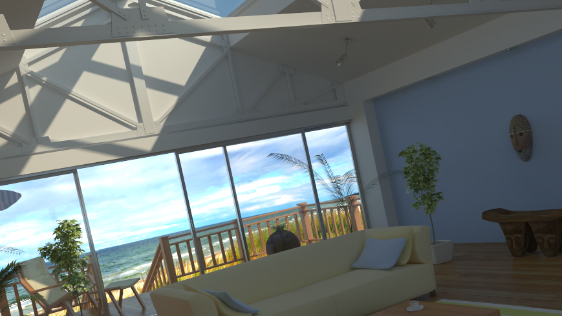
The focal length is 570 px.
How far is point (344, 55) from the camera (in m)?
7.159
